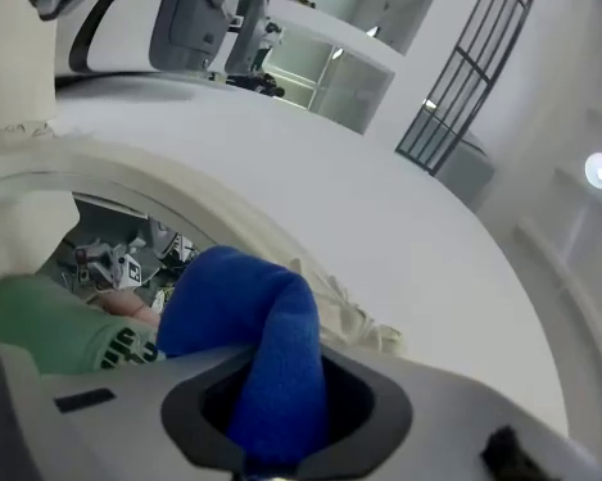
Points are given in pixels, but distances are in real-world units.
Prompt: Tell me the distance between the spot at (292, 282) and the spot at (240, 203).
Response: 12.3 centimetres

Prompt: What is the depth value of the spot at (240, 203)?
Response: 19.3 centimetres

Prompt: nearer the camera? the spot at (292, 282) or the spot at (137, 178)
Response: The spot at (292, 282)

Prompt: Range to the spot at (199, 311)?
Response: 10.5 centimetres

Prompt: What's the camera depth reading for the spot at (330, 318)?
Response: 13.3 centimetres

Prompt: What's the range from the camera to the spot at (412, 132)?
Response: 215.7 centimetres

